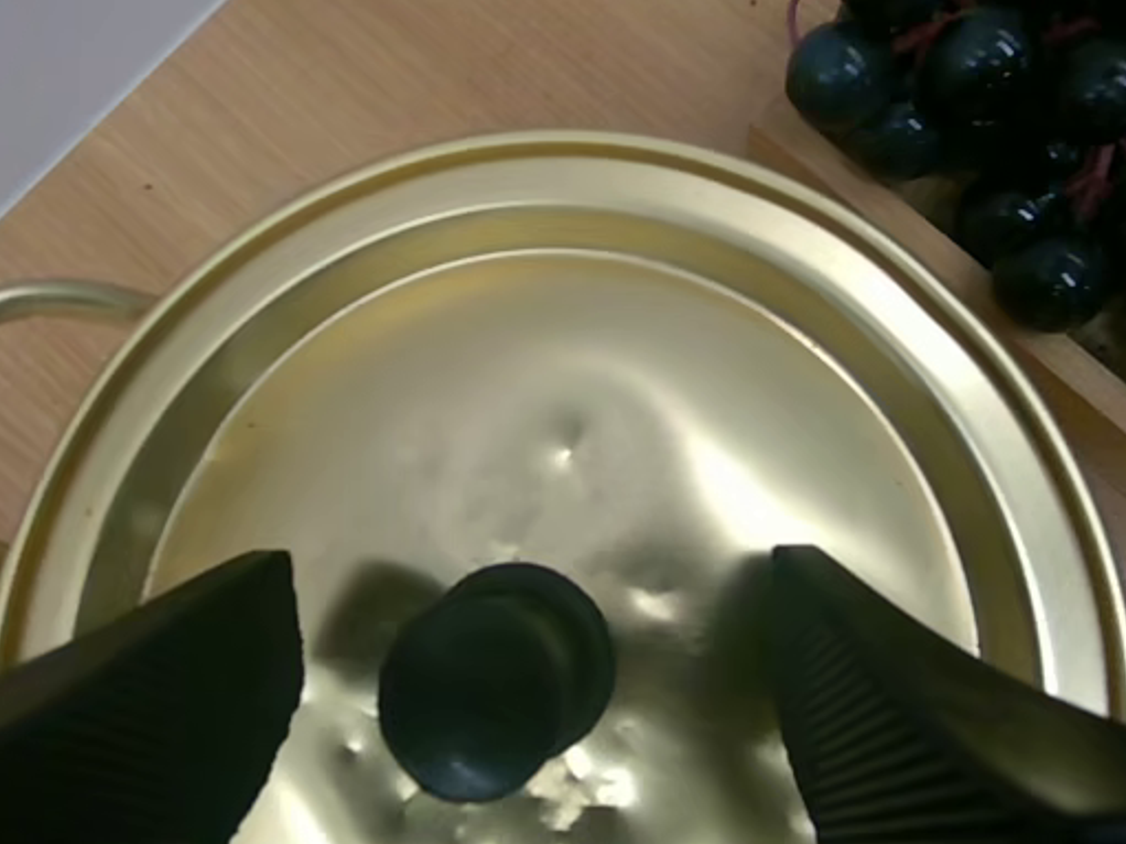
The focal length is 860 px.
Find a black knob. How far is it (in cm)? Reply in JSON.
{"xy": [492, 679], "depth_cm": 9.9}
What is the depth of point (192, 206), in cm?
23.2
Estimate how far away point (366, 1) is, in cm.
23.8
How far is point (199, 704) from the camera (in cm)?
9.5
